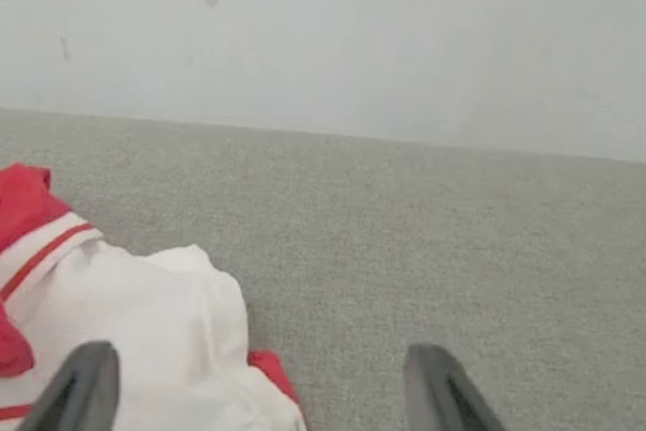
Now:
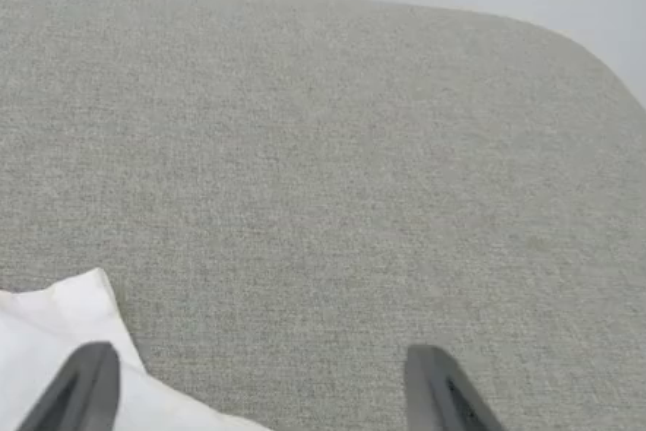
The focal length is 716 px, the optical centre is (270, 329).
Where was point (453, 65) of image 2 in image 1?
out of view
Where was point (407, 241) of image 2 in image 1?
out of view
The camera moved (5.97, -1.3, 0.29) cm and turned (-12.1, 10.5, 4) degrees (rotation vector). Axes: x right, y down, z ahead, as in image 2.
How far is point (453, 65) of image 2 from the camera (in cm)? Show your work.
In image 1: out of view, so can't triangulate
Estimated depth ≈ 39.9 cm
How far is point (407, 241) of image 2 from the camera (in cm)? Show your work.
In image 1: out of view, so can't triangulate
Estimated depth ≈ 28.9 cm
